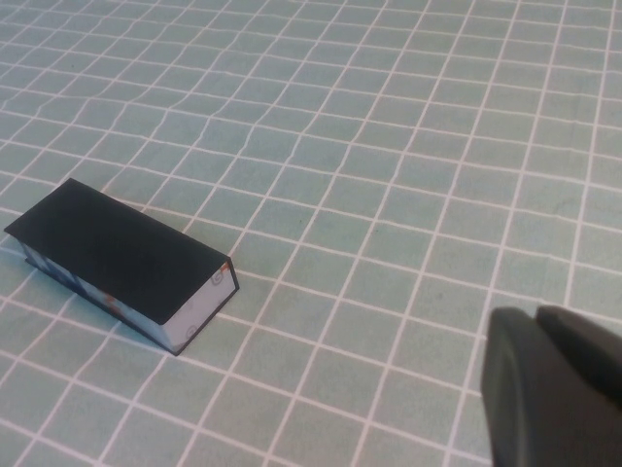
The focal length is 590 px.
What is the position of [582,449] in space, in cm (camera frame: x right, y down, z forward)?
(3.2, 2.3, 6.9)

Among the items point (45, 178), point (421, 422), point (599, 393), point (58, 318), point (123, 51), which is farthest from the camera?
point (123, 51)

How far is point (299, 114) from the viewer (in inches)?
23.48

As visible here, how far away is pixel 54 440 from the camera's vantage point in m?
0.385

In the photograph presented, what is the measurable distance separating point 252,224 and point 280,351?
0.130m

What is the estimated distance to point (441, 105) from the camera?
1.896ft

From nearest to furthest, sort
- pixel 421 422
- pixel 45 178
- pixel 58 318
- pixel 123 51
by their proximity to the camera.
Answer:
pixel 421 422
pixel 58 318
pixel 45 178
pixel 123 51

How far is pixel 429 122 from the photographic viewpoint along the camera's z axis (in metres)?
0.563

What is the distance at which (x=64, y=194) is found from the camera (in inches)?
18.96

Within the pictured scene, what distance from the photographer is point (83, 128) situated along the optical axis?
2.039 ft

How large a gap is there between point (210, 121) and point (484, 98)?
0.274 m

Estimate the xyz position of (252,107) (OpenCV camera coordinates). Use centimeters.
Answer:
(-5.9, -14.4, 61.4)

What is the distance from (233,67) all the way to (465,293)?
39.3cm

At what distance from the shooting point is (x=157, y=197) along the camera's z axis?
21.02 inches

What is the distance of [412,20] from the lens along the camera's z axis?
0.694 metres

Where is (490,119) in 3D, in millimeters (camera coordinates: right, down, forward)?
(170, -119, 555)

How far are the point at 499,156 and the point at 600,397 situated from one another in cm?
46.3

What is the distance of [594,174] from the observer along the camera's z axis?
0.491m

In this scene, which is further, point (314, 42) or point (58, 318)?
point (314, 42)

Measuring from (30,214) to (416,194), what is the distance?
1.026 feet

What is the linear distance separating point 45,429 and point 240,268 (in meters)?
0.174

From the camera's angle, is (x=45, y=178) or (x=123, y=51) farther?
(x=123, y=51)
